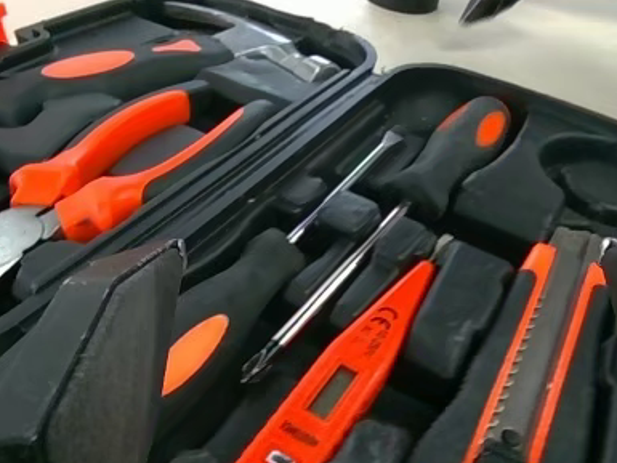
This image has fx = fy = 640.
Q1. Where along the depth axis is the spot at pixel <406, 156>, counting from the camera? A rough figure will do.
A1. The camera is 26 centimetres from the spot at pixel <406, 156>.

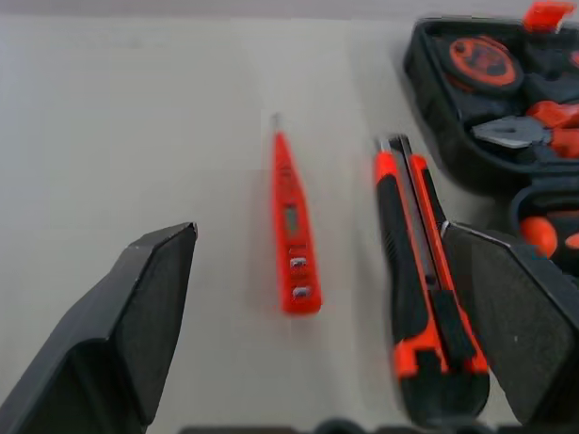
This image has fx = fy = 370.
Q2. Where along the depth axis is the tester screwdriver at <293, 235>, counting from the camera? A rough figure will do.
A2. The camera is 16 centimetres from the tester screwdriver at <293, 235>.

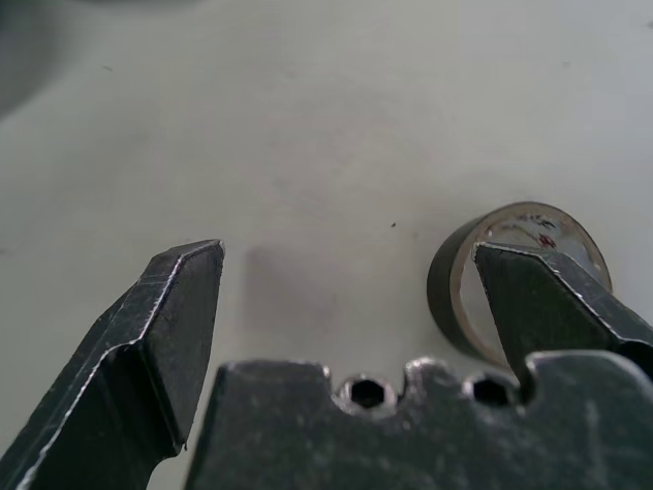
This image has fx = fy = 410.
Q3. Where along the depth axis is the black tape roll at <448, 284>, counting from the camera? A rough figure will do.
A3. The camera is 11 centimetres from the black tape roll at <448, 284>.

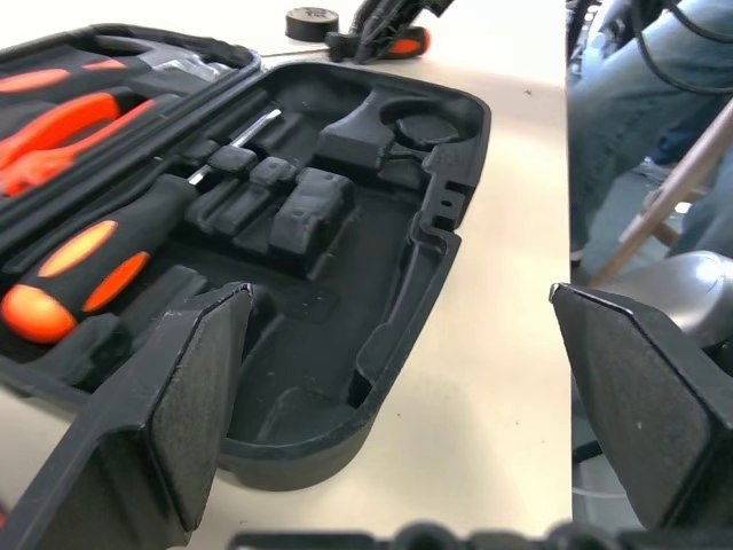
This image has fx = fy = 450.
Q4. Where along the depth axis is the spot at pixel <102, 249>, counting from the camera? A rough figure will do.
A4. The camera is 16 centimetres from the spot at pixel <102, 249>.

